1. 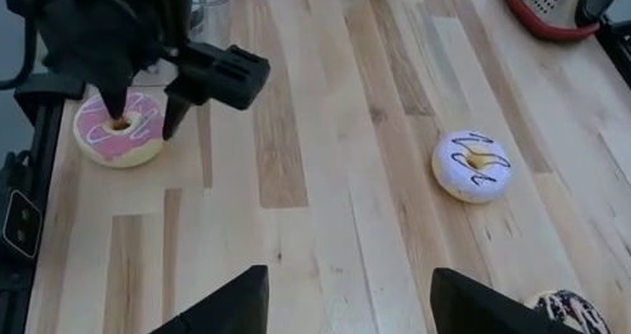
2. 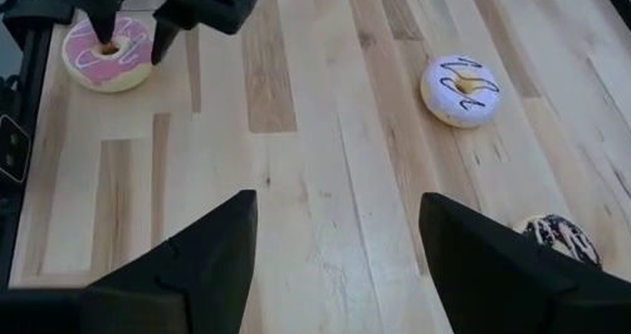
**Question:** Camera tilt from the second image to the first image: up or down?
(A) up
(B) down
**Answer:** (A) up

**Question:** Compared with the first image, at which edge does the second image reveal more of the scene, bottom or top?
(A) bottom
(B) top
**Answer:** (A) bottom

